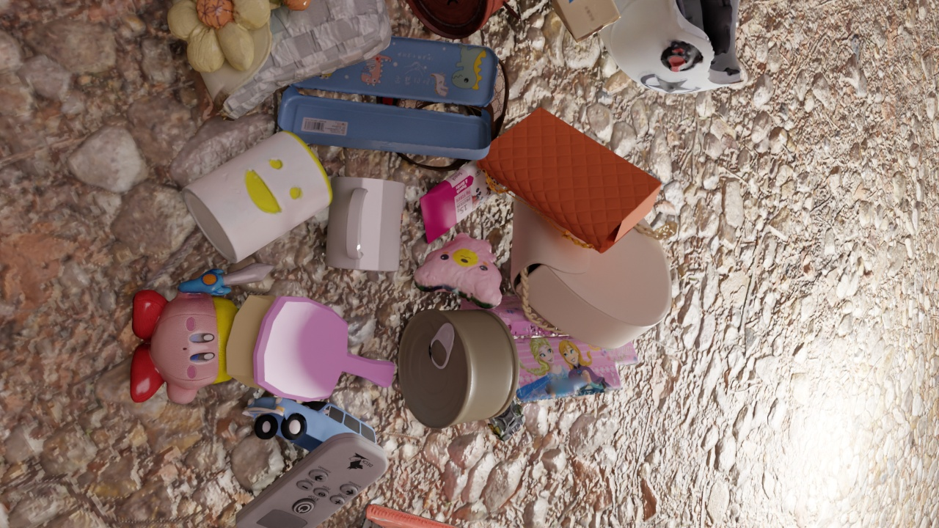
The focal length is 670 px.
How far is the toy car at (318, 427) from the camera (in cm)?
68.0
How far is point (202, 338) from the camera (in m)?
0.562
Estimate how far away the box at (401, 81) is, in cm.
66.2
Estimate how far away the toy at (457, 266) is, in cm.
77.3
